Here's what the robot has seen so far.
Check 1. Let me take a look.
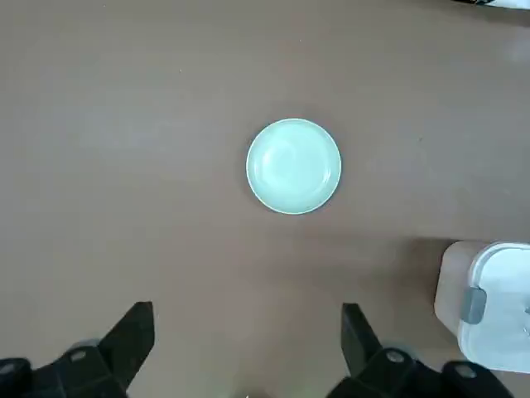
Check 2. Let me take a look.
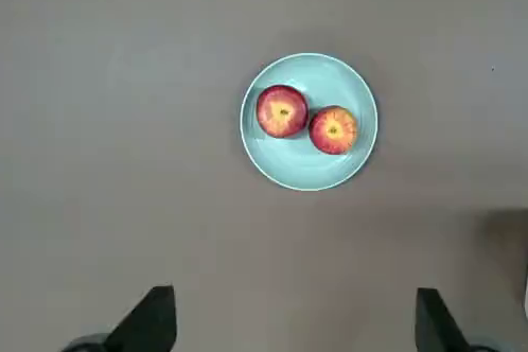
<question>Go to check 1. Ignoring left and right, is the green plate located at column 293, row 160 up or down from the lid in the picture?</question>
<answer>up</answer>
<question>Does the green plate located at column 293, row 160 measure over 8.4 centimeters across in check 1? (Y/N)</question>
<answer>Y</answer>
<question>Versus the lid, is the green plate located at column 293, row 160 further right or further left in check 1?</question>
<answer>left</answer>
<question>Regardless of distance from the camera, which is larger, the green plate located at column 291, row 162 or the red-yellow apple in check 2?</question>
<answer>green plate</answer>
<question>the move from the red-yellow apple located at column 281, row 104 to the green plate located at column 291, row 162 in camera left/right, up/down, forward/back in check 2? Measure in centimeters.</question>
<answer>right 0.8, down 7.7, forward 7.2</answer>
